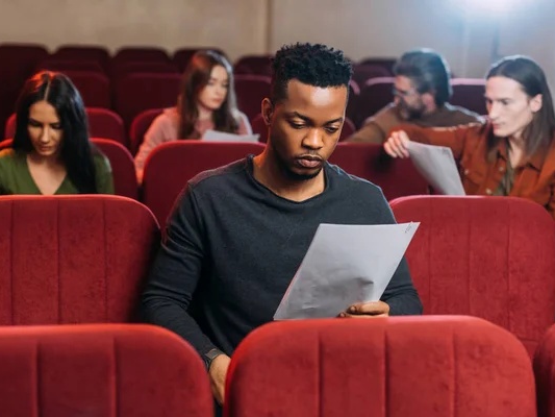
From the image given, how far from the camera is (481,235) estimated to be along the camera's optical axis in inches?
97.5

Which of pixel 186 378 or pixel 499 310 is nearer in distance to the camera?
pixel 186 378

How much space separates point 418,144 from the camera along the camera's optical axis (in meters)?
3.07

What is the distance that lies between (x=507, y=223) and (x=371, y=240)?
81cm

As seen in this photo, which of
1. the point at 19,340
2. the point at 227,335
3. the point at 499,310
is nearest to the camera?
the point at 19,340

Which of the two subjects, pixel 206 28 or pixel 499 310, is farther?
pixel 206 28

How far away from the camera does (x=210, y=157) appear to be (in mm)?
3315

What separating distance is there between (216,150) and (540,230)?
1211 mm

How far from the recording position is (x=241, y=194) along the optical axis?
1.98 m

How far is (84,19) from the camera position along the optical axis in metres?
9.60

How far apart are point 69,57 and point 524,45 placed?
12.2 ft

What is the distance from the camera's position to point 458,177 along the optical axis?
3003 mm

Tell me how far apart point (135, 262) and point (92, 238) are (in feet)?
0.36

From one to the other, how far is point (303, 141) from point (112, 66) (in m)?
6.56

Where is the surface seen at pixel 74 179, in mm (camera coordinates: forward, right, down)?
(3140, -630, -89)

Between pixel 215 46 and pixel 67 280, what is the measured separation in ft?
25.8

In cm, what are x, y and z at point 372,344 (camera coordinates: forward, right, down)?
(149, 14, 20)

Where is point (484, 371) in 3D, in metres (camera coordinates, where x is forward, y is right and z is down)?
(1.52, 0.31, 0.24)

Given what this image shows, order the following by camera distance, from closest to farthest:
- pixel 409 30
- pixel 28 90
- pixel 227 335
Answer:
pixel 227 335, pixel 28 90, pixel 409 30

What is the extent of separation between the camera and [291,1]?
9555 mm

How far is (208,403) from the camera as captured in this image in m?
1.47

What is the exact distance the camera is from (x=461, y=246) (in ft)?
8.08
